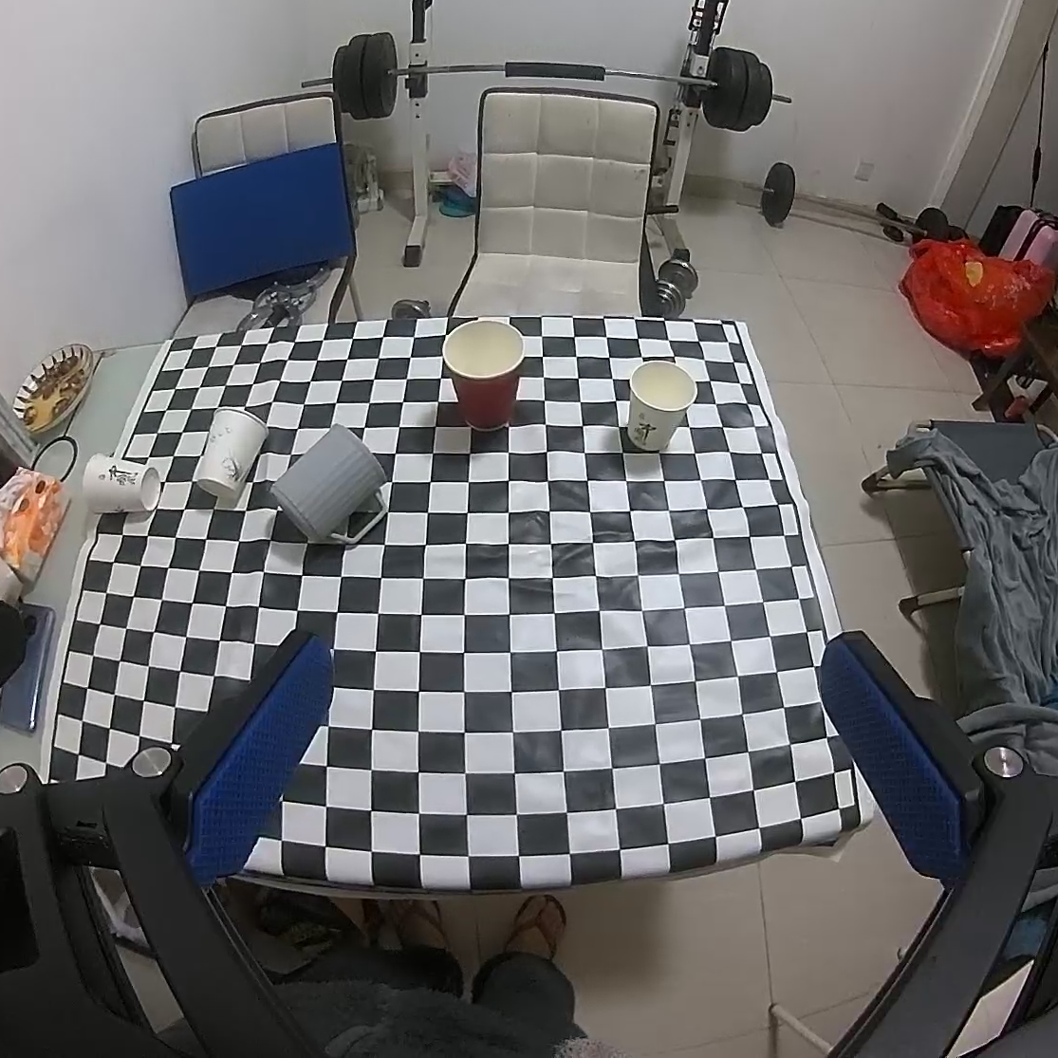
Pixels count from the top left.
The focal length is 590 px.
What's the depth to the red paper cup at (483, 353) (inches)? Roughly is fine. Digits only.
25
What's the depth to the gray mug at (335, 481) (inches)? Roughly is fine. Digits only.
22
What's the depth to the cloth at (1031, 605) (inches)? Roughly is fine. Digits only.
46
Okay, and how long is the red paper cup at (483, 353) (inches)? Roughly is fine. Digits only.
5
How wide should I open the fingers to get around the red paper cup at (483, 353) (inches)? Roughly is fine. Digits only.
3
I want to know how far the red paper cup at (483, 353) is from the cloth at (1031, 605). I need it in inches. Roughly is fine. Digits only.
59
